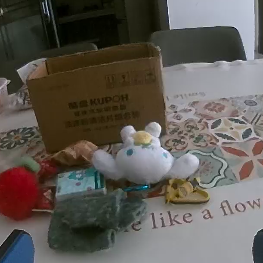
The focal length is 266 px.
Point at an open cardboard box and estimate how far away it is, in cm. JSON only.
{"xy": [100, 96], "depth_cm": 43.1}
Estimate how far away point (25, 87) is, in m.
0.69
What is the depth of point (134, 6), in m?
1.62
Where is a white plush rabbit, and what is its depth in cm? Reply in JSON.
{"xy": [143, 157], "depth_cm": 36.0}
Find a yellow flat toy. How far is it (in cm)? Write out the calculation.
Location: (186, 191)
Opposite edges: (165, 191), (207, 192)
Size in the image = sqrt((207 - 165)^2 + (192 - 191)^2) = 42 px
Actual size ≈ 5.8 cm
Distance from the camera = focal length * actual size / size in the image = 266 * 5.8 / 42 = 36.7 cm
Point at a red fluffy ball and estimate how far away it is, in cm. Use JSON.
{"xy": [14, 192], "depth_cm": 32.8}
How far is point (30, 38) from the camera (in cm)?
156.7
